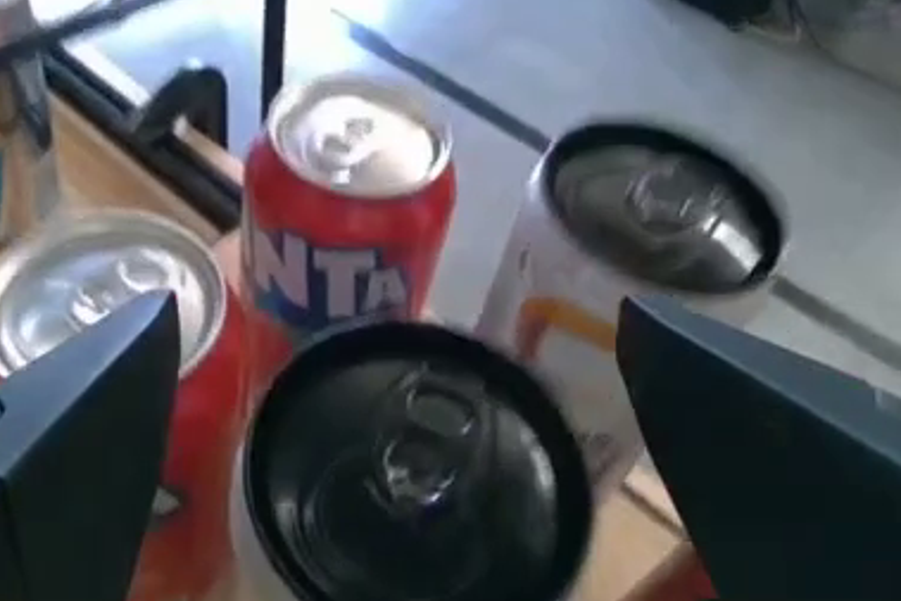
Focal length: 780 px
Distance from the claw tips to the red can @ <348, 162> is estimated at 111 millimetres.
